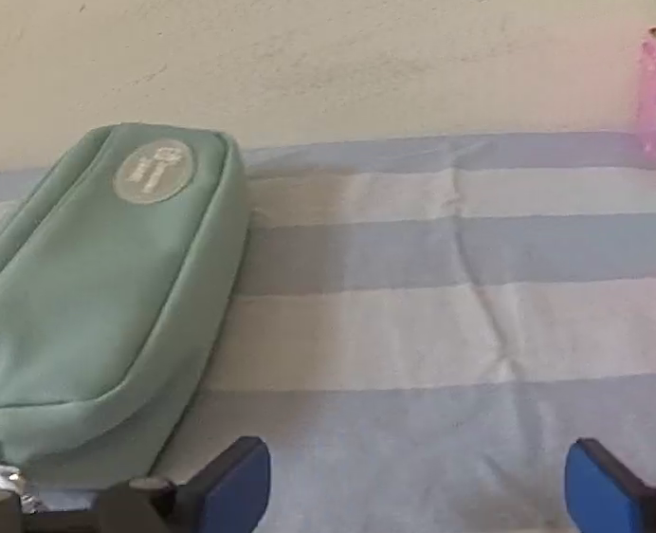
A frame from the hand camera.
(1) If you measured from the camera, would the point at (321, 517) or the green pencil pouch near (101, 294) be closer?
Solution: the point at (321, 517)
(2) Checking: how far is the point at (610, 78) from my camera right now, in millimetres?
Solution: 424 mm
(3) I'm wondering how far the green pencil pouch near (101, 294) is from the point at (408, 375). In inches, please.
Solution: 4.3 in
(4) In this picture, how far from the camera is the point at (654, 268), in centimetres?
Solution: 28.4 cm
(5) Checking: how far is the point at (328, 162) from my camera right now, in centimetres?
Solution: 42.0 cm
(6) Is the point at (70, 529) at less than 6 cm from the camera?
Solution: no
